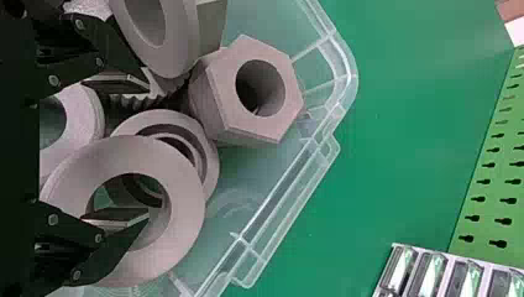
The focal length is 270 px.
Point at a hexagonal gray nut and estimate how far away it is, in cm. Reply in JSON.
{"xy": [234, 115], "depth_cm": 21.5}
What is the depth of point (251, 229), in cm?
17.6
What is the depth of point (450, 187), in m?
0.56
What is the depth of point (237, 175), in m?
0.25
